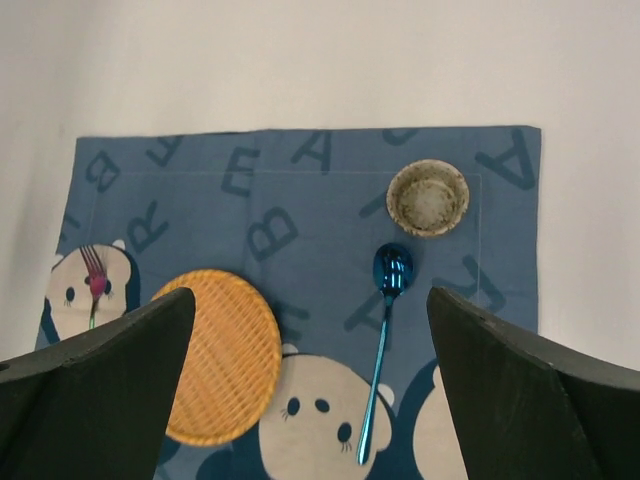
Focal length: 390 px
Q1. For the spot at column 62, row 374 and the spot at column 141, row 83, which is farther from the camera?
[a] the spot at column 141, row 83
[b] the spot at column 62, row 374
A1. a

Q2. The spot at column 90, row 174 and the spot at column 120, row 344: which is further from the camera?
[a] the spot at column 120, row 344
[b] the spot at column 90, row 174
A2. b

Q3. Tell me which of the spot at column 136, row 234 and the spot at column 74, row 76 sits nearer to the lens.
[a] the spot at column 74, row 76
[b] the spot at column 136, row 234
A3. b

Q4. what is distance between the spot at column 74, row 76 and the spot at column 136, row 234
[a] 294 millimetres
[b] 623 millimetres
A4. a

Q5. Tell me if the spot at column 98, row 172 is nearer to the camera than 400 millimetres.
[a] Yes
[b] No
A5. b

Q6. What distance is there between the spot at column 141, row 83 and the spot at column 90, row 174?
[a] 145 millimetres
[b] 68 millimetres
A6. a

